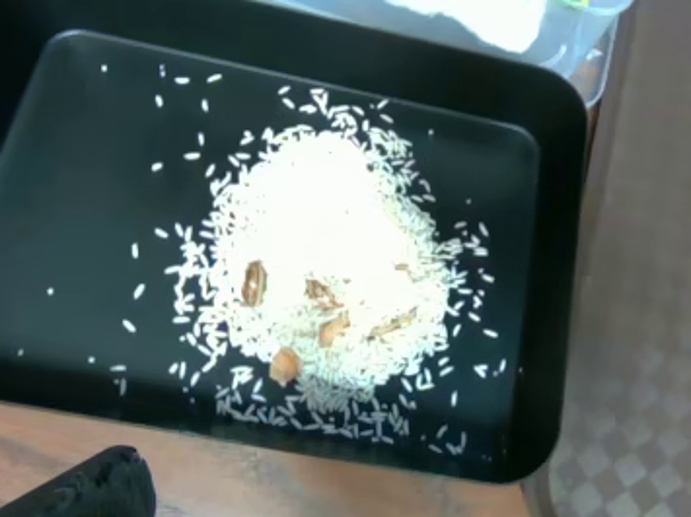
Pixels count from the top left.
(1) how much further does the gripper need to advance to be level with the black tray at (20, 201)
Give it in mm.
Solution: Around 191 millimetres forward.
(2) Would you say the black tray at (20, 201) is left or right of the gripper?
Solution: Looks like left.
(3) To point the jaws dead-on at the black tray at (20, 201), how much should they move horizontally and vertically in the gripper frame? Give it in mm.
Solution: Move 184 millimetres left and 30 millimetres down.
